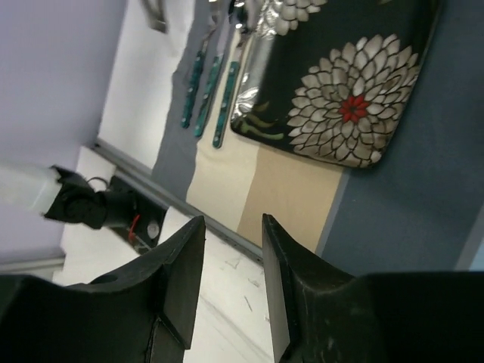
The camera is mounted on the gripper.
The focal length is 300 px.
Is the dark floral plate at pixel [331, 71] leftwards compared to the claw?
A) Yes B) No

B

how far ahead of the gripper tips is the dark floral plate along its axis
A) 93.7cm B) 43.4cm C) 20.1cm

C

